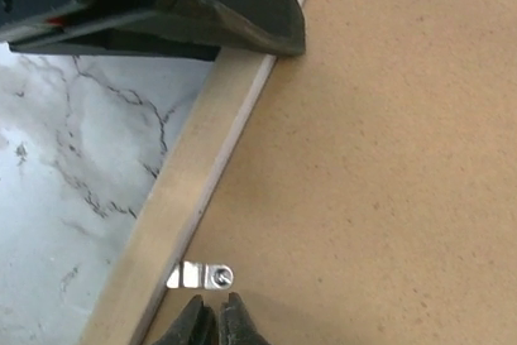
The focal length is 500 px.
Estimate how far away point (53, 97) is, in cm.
18.9
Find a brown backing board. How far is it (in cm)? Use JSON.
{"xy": [421, 215], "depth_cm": 15.4}
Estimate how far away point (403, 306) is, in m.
0.151
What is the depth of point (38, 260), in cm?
17.6
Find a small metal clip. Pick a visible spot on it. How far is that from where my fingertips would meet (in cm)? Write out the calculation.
Where the fingertips would meet: at (215, 306), depth ≈ 14.9 cm
Small metal clip: at (204, 276), depth ≈ 16.1 cm
Ahead = object depth - fingertip depth = 16.1 - 14.9 = 1.2 cm
Right of the fingertips ≈ -0.4 cm
Down from the fingertips ≈ -0.8 cm
Total distance = √(ahead² + right² + down²) = √(1.2² + (-0.4)² + (-0.8)²) = 1.5 cm
